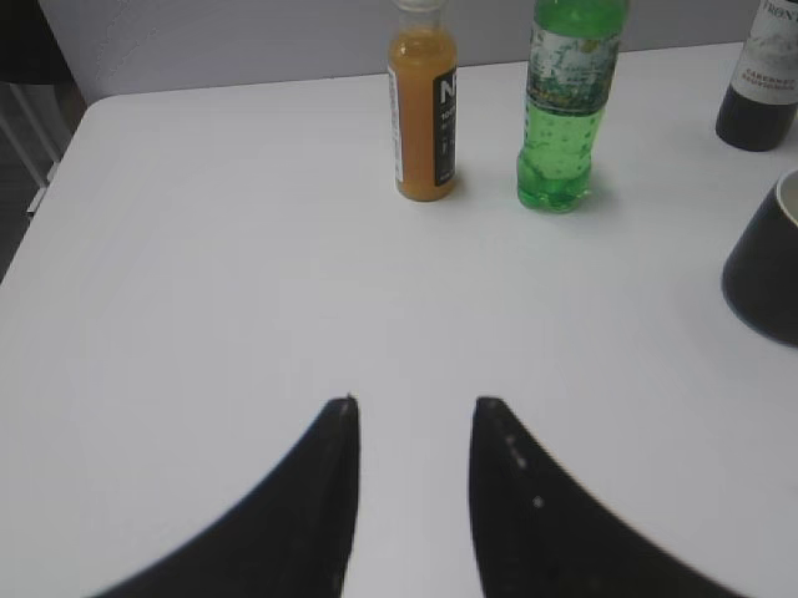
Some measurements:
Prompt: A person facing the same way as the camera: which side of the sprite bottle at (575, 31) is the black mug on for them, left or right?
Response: right

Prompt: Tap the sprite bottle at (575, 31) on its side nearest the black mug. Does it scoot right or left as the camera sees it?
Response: left

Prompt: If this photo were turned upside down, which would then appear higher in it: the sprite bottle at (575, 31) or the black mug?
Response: the black mug

